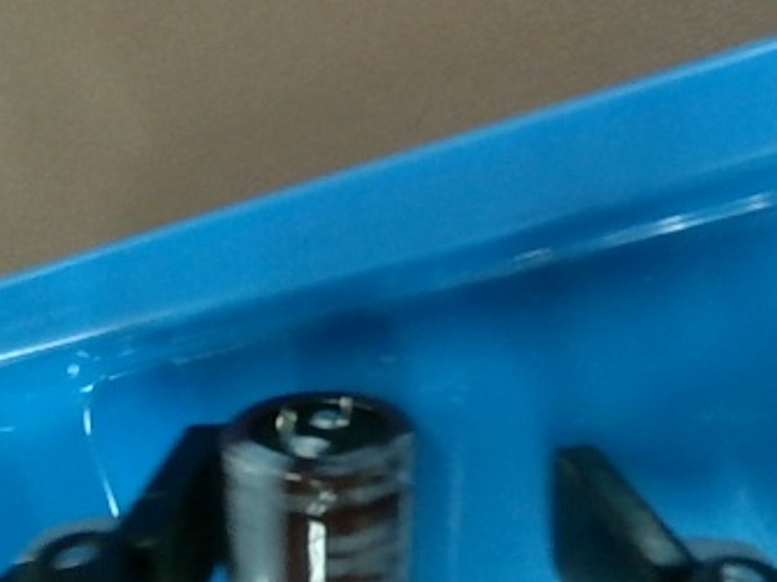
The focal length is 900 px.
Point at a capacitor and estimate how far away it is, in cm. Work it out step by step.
Position in the image: (316, 464)
Opposite edges: (228, 550), (409, 550)
Apparent span = 409 - 228 = 181 px
Actual span ≈ 2.7 cm
Depth = focal length × actual span / apparent span = 900 × 2.7 / 181 = 13.4 cm
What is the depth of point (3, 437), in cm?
16.5
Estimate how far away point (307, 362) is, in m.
0.159
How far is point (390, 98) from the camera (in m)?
0.151
